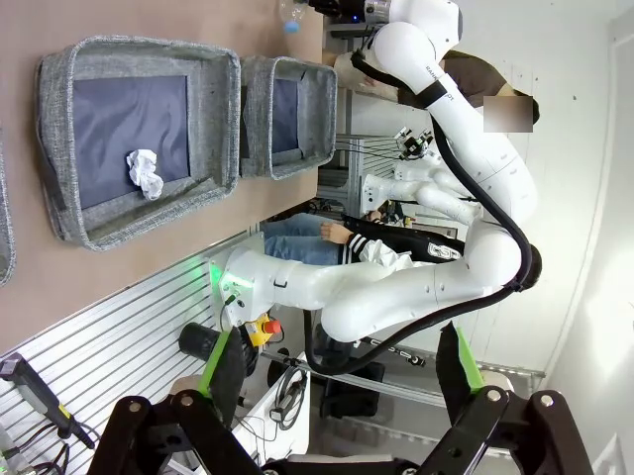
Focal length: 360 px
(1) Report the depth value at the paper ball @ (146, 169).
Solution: 0.427 m from the camera.
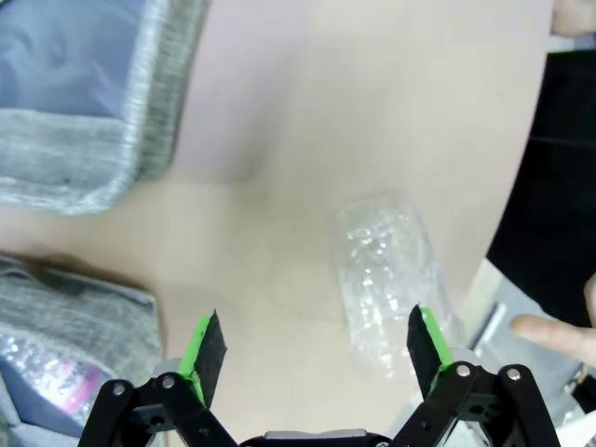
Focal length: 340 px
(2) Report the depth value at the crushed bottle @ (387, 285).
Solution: 0.266 m from the camera.
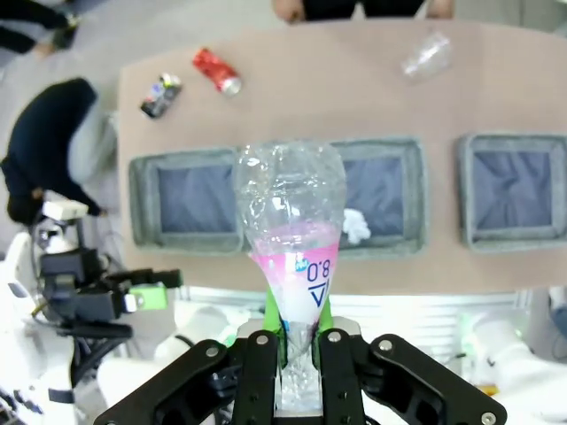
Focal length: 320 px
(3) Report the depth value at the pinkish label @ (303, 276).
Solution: 0.110 m from the camera.
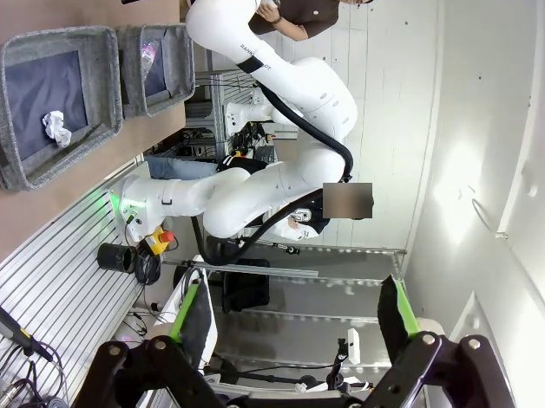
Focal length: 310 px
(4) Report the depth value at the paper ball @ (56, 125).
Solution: 0.442 m from the camera.
